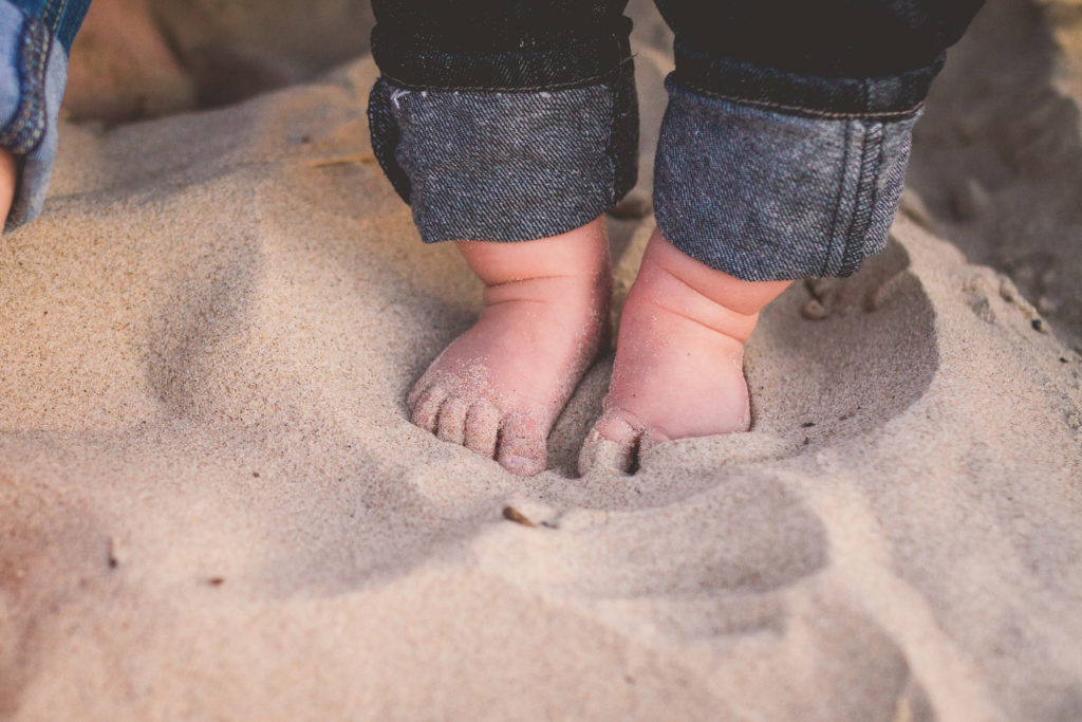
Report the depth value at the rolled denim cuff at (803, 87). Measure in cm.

Approx. 41.1 cm

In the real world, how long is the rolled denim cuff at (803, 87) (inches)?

Approx. 3.7 in

